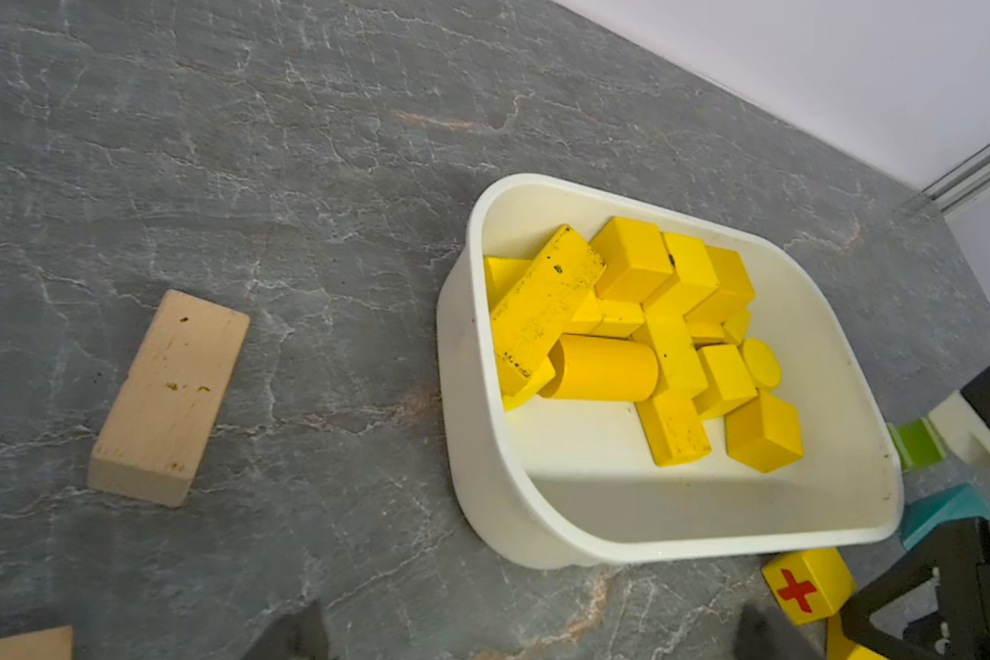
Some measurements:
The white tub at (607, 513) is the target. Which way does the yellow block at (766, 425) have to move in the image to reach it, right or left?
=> left
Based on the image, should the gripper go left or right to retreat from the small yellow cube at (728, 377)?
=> left
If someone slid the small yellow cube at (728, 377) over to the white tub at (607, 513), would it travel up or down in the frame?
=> down
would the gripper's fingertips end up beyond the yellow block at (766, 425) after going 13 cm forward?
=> nope
